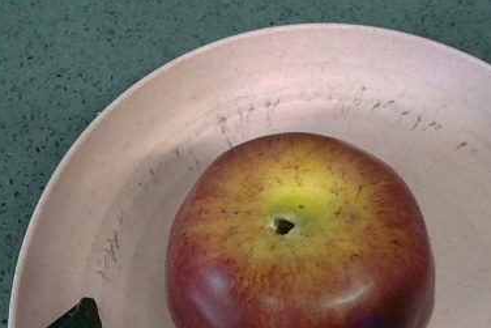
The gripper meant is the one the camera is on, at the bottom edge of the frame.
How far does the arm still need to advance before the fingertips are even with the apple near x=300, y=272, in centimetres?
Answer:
1.9 cm
